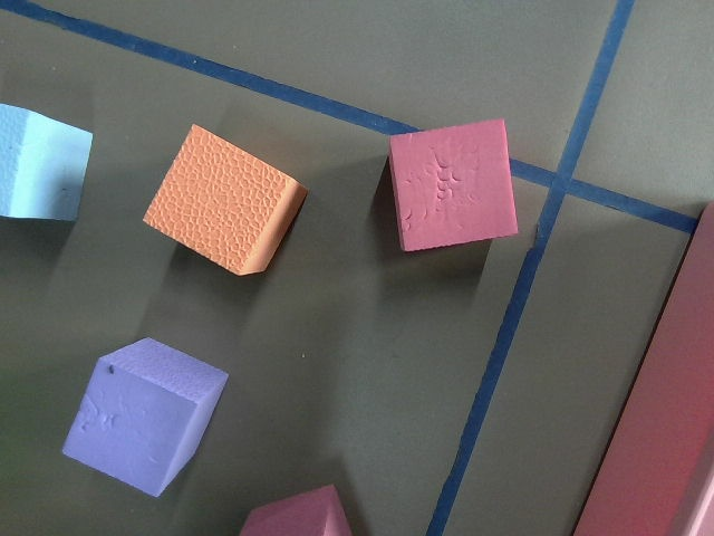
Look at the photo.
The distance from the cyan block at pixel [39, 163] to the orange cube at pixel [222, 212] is 11.5 centimeters.
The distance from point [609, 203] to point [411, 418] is 18.4 centimeters.
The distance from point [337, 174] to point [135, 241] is 14.0 centimeters.
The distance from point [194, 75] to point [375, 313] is 19.1 centimeters.
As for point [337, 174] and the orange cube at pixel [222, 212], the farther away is point [337, 174].
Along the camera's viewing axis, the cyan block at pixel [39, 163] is 29.3 centimeters out.
